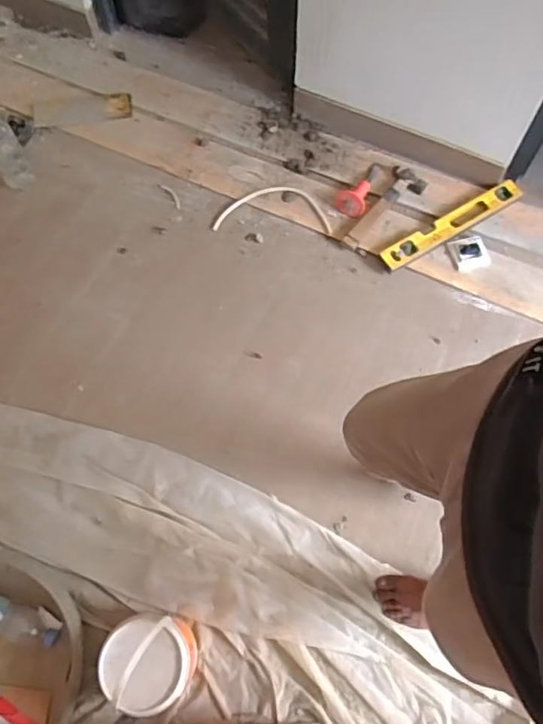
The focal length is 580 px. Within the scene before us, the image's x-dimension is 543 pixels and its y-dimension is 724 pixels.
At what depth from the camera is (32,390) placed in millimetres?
1359

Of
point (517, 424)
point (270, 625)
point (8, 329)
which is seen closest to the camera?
point (517, 424)

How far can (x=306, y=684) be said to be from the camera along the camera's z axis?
1134mm

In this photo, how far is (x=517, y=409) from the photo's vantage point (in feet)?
1.49

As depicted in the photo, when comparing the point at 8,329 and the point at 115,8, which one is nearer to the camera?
the point at 8,329

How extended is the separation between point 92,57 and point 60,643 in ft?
5.25

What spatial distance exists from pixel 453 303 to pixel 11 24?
156.8 cm

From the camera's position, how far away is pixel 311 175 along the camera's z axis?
63.39 inches

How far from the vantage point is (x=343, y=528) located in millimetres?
1244

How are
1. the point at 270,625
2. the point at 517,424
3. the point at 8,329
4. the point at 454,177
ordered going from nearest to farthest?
the point at 517,424 → the point at 270,625 → the point at 8,329 → the point at 454,177

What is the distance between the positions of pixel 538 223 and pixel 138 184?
3.543 feet

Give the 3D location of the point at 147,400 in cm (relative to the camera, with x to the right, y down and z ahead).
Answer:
(-28.8, 9.0, 135.1)

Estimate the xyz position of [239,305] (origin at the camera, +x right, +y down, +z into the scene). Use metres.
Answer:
(-0.081, -0.142, 1.464)

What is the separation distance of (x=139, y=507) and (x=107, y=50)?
1376 millimetres

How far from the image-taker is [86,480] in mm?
1278

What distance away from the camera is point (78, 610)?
1.17m

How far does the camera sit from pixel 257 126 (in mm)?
1652

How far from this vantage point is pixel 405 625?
3.820ft

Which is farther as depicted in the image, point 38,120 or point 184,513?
point 38,120

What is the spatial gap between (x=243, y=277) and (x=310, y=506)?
23.87 inches

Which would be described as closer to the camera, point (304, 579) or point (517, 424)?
point (517, 424)

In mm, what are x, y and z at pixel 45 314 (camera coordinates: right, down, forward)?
(-565, -118, 1450)

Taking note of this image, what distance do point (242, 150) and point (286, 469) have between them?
902 mm
